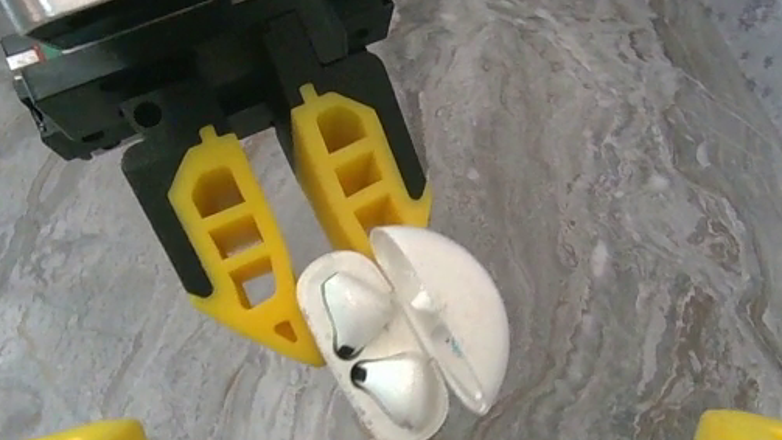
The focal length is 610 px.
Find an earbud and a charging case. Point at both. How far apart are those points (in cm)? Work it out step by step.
Earbud: pixel (359, 308), depth ≈ 13.6 cm
Charging case: pixel (425, 300), depth ≈ 13.2 cm
Gap in the image plane ≈ 1.5 cm
Depth gap = 13.6 - 13.2 = 0.4 cm
Straight-line distance = sqrt(gap in the image plane^2 + depth gap^2) = sqrt(1.5^2 + 0.4^2) = 1.6 cm
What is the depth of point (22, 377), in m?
0.312
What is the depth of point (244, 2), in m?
0.140
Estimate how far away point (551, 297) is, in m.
0.427
